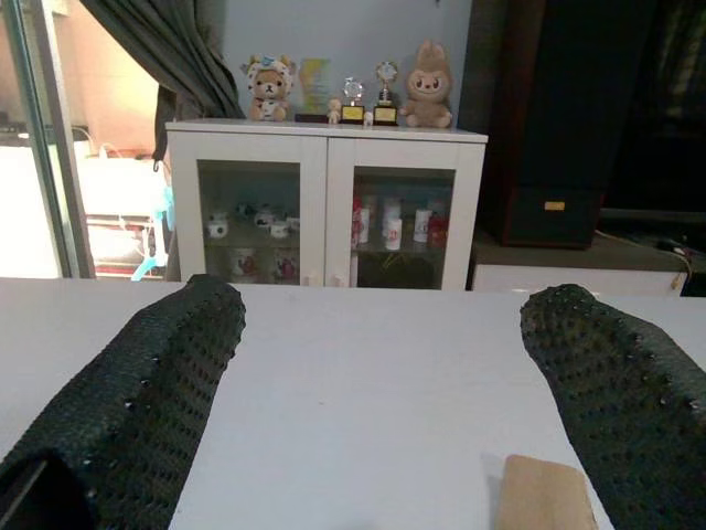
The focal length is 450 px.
Q1. How far does the camera sit from point <34, 124>? Give it in millimetres.
A1. 1253 mm, roughly.

Q2. How far does the camera sit from point <678, 490>? Give it in millimetres.
A2. 63 mm, roughly.

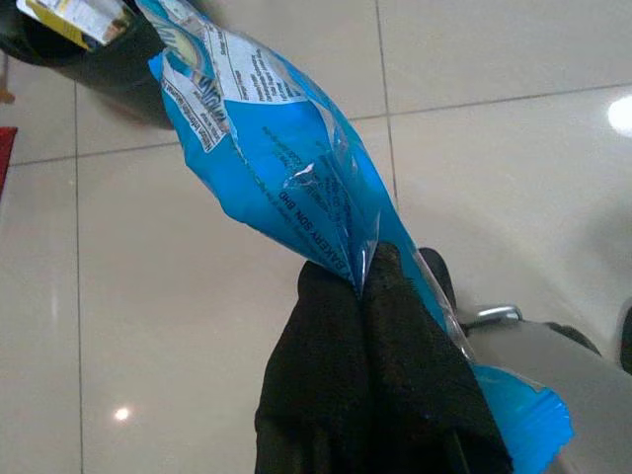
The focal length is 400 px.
Q3. How far does the camera sit from point <385, 42>? Give it in millimetres.
A3. 624 mm, roughly.

Q4. How far does the camera sit from the blue wrapper at <276, 159>? Give it in millimetres.
A4. 96 mm, roughly.

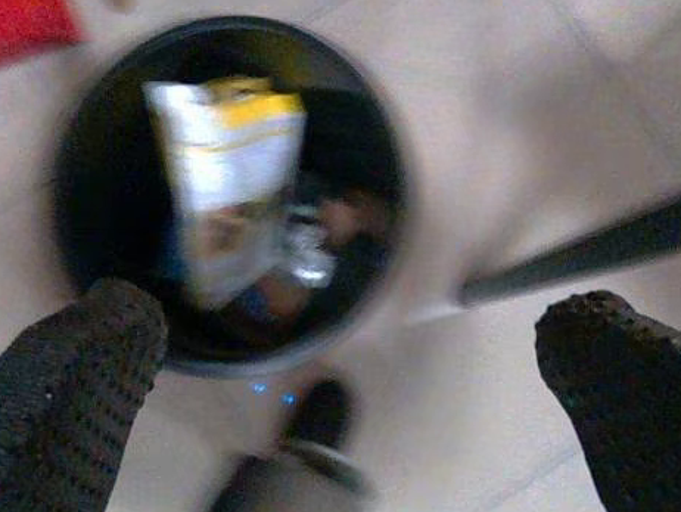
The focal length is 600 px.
Q5. How far does the camera sit from the yellow-and-white packet at <226, 163>? Give it in millimetres.
A5. 476 mm, roughly.

Q6. How far does the camera sit from point <404, 341>? Give it in millimetres.
A6. 647 mm, roughly.

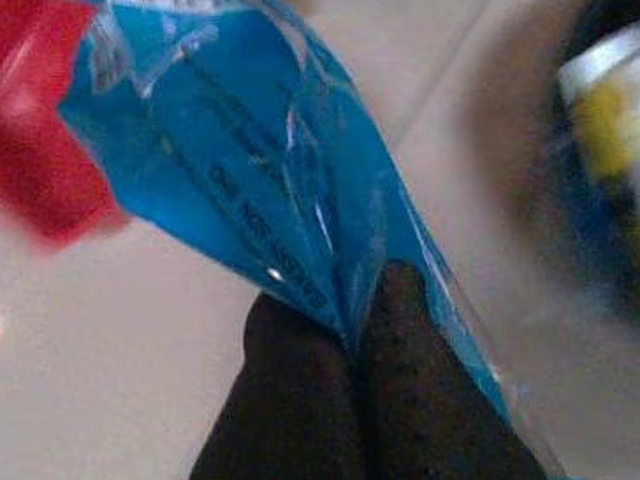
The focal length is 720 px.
Q7. How far does the camera sit from the blue plastic wrapper at <225, 129>? Give it in millimetres.
A7. 97 mm, roughly.

Q8. How far does the camera sit from point <443, 6>? Give it in millimetres.
A8. 629 mm, roughly.

